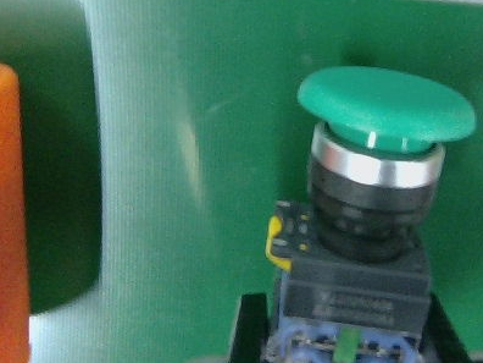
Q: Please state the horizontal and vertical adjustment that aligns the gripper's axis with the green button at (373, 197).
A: right 0.006 meters / up 0.045 meters
